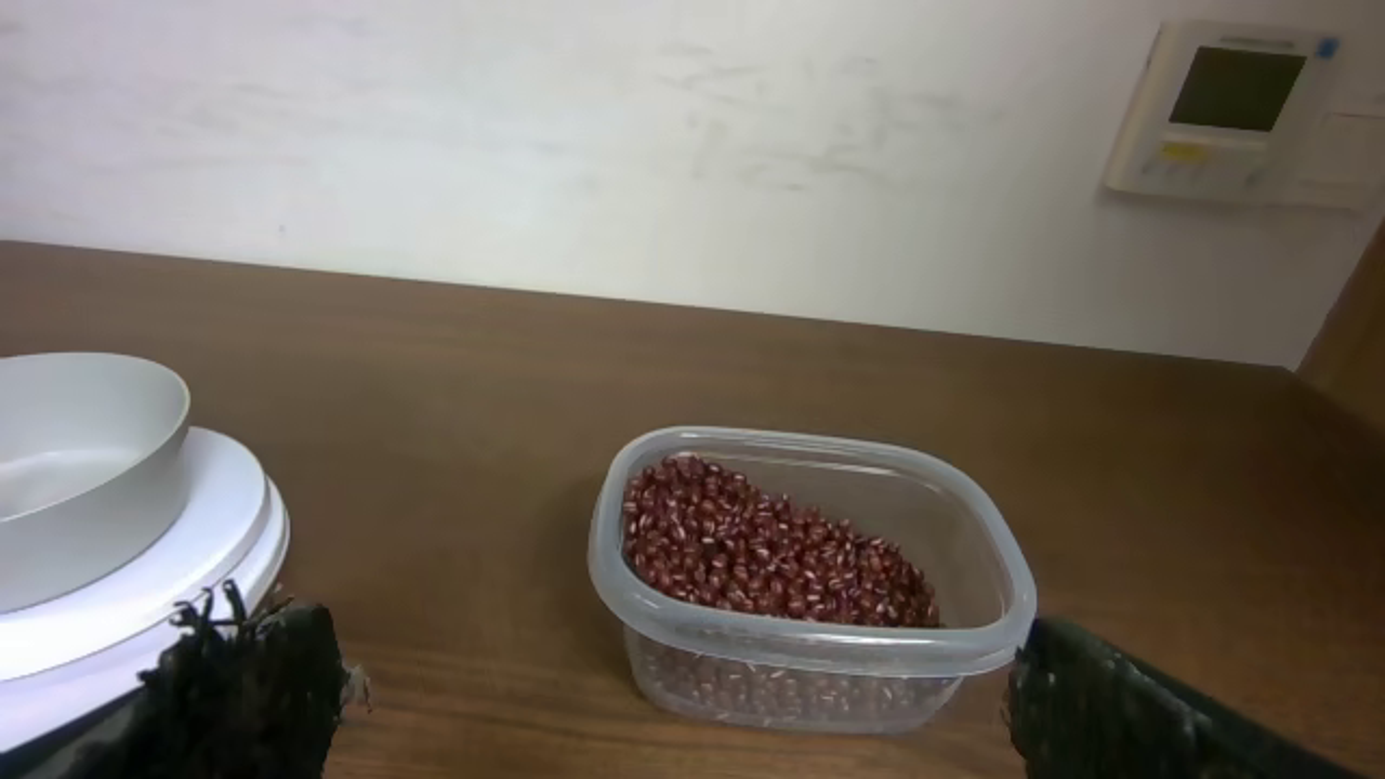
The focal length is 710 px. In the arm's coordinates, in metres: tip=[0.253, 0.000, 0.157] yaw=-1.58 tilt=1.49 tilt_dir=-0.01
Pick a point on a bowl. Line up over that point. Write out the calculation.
Bowl: at (94, 407)
Where the gripper would land: below the picture
Gap right in the picture ≈ -0.253 m
Gap up in the picture ≈ 0.191 m
Picture right, in the arm's axes = (cos(yaw), sin(yaw)) = (cos(-1.58), sin(-1.58)) = (-0.009, -1.000)
Picture up, in the arm's axes = (-sin(yaw), cos(yaw)) = (1.000, -0.009)
Move = gap right × picture right + gap up × picture up = -0.253 × (-0.009, -1.000) + 0.191 × (1.000, -0.009) = (0.193, 0.251) m
New position = tip + move = (0.253, 0.000) + (0.193, 0.251) = (0.446, 0.251) m
Length of the move = √(0.193² + 0.251²) = 0.317 m
Lined up before moving (within 0.02 m)? 0.317 ≥ 0.02, so no
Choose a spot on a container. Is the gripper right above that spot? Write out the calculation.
Container: at (743, 669)
Where the gripper would land: below the picture
Gap right in the picture ≈ 0.029 m
Gap up in the picture ≈ 0.099 m
Picture right, in the arm's axes = (cos(yaw), sin(yaw)) = (cos(-1.58), sin(-1.58)) = (-0.009, -1.000)
Picture up, in the arm's axes = (-sin(yaw), cos(yaw)) = (1.000, -0.009)
Move = gap right × picture right + gap up × picture up = 0.029 × (-0.009, -1.000) + 0.099 × (1.000, -0.009) = (0.099, -0.030) m
New position = tip + move = (0.253, 0.000) + (0.099, -0.030) = (0.352, -0.030) m
Length of the move = √(0.099² + (-0.030)²) = 0.103 m
Lined up (within 0.02 m)? 0.103 ≥ 0.02, so no
